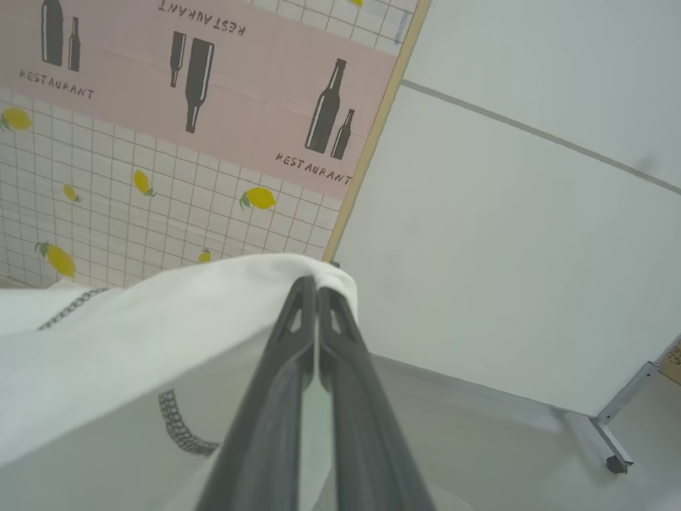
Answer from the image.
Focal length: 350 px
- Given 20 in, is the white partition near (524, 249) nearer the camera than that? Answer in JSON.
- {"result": false}
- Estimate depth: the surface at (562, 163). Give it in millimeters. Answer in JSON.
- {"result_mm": 953}
